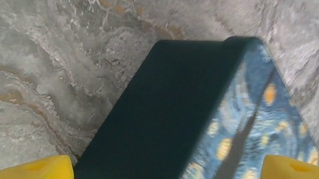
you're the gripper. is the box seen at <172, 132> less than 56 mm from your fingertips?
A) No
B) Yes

B

